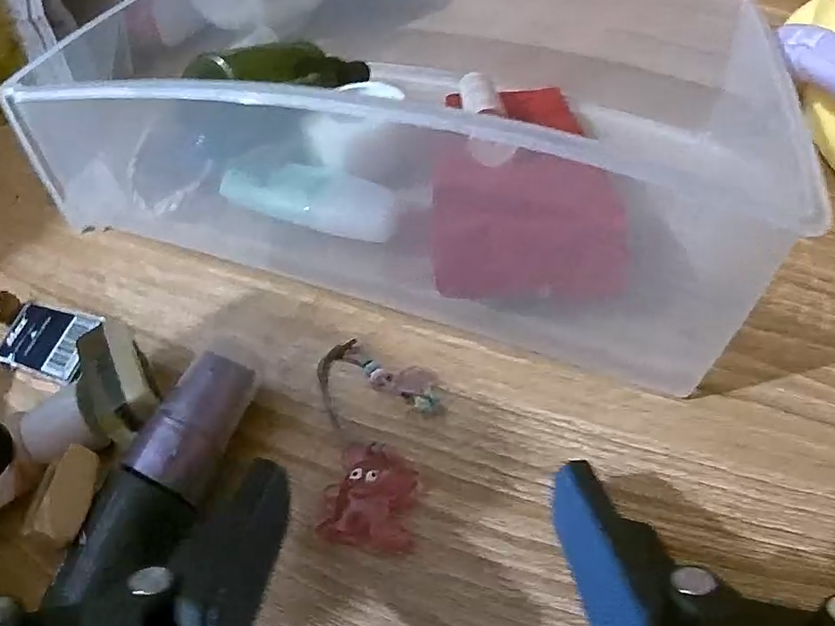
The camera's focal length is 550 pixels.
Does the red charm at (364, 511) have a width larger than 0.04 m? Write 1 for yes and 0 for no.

0

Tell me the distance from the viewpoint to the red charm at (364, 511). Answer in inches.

It's 5.2 in away.

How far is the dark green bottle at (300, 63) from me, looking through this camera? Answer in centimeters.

Estimated at 19.4 cm.

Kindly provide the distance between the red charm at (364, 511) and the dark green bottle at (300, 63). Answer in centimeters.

Looks like 16.6 cm.

